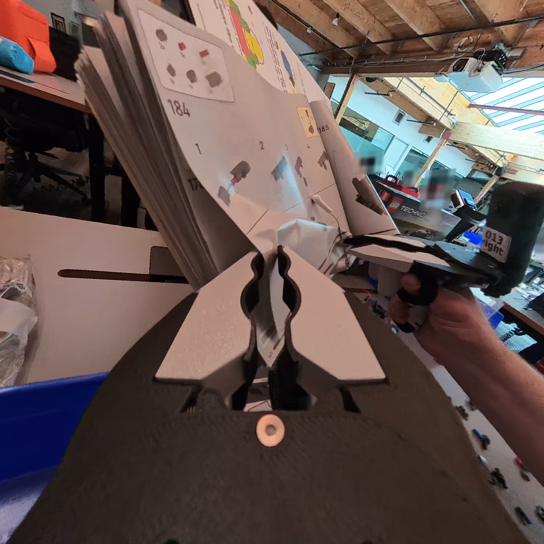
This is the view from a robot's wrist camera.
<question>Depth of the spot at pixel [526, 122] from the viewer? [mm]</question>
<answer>4913</answer>
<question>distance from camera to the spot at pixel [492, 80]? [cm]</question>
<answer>330.5</answer>
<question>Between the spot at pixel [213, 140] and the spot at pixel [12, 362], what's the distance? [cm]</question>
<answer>27.8</answer>
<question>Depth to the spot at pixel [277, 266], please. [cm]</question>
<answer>14.9</answer>
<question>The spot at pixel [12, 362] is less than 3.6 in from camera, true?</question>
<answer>no</answer>
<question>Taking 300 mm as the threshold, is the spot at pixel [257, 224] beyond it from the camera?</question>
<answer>no</answer>
